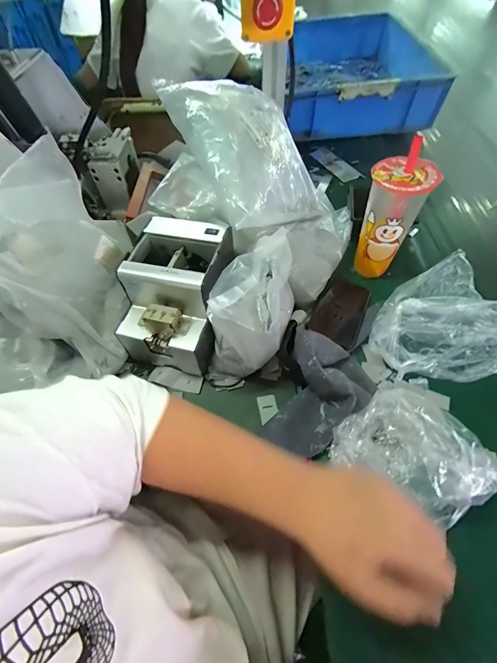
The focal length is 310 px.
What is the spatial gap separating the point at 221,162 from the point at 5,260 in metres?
0.32

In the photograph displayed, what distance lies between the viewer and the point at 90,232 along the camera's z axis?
0.40 meters

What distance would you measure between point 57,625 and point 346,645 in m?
0.30

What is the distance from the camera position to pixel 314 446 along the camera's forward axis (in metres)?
0.39

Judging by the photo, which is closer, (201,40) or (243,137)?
(243,137)

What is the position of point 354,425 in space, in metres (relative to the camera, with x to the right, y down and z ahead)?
(0.126, 0.116, 0.381)

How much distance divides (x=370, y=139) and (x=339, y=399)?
2.633 ft

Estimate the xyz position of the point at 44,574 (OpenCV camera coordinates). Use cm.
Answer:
(-10.8, 12.8, 15.0)

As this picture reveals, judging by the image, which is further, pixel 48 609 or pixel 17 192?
pixel 17 192

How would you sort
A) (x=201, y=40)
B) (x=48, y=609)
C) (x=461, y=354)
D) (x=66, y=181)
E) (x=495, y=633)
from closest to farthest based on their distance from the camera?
1. (x=48, y=609)
2. (x=495, y=633)
3. (x=66, y=181)
4. (x=461, y=354)
5. (x=201, y=40)

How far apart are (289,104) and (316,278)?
1.237ft

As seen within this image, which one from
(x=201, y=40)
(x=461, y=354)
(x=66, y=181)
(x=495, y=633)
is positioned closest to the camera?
(x=495, y=633)

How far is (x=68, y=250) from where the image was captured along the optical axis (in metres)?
0.41

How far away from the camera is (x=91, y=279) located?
445mm

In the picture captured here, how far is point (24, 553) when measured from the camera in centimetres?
14.4

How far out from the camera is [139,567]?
9.04 inches

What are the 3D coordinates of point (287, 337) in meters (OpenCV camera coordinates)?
(0.053, 0.011, 0.449)

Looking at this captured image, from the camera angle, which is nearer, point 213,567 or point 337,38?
point 213,567

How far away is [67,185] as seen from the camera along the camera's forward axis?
0.39 metres

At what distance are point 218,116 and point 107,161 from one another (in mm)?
189

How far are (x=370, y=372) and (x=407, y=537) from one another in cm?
26.6

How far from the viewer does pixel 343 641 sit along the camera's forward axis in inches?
12.10

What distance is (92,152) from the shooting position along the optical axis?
48.9cm
